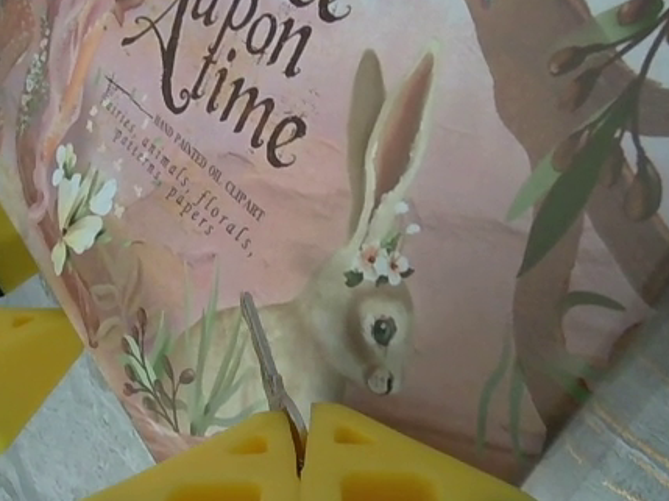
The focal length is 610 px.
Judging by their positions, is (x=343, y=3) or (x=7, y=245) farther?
(x=7, y=245)

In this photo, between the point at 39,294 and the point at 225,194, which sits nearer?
the point at 225,194

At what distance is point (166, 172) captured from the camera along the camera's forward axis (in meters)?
0.13

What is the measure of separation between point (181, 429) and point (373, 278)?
5.6 cm

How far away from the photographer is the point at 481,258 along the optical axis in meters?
0.09

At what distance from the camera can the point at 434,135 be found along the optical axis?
0.09m

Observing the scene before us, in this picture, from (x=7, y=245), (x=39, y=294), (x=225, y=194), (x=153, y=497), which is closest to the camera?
(x=153, y=497)

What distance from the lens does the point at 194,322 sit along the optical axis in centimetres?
12.2

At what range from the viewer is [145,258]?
132mm

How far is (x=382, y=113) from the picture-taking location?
9.8cm

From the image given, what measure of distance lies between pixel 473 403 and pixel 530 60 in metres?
0.05

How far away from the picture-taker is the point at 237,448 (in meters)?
0.08

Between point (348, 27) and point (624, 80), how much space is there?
0.146 feet

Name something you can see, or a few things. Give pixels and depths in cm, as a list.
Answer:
- pink box [415,71]: 9.5 cm
- key [267,365]: 11.0 cm

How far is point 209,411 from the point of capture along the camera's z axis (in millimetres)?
119

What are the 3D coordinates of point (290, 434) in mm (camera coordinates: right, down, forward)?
(-6, 25, 84)

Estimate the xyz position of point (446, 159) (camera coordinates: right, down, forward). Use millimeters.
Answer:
(17, -14, 92)

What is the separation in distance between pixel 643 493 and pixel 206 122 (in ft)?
0.43
